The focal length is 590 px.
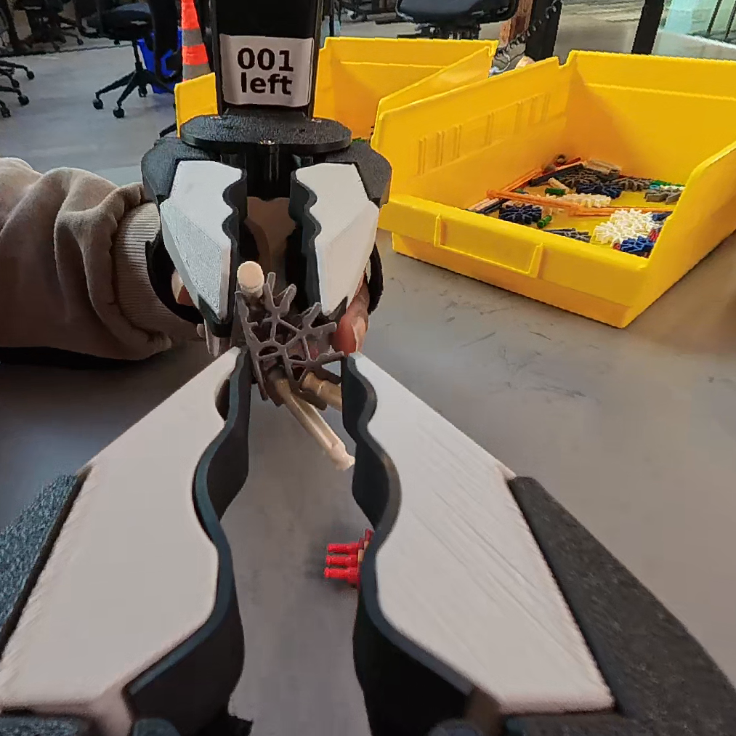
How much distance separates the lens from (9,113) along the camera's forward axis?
12.543ft

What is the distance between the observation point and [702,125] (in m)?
0.56

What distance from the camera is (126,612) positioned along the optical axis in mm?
67

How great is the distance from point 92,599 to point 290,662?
156mm

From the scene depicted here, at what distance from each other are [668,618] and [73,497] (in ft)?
0.28

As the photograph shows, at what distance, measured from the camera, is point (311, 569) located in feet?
0.78

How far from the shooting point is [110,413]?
1.046 ft

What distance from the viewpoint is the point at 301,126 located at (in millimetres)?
259

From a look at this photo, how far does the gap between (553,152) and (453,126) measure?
0.580 feet

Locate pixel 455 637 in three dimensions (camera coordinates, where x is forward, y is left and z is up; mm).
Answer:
(69, -10, -32)

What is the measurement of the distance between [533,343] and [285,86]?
0.21 meters

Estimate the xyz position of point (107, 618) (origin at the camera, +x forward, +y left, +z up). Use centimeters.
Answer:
(6.6, 3.2, -3.1)

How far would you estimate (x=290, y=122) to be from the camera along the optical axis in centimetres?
26.5

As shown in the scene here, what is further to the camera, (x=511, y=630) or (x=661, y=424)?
(x=661, y=424)

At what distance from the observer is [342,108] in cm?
77.7

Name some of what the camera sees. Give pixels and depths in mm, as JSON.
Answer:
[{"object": "grey snowflake connector", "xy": [284, 334], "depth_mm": 155}, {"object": "cream rod", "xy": [318, 428], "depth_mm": 155}]
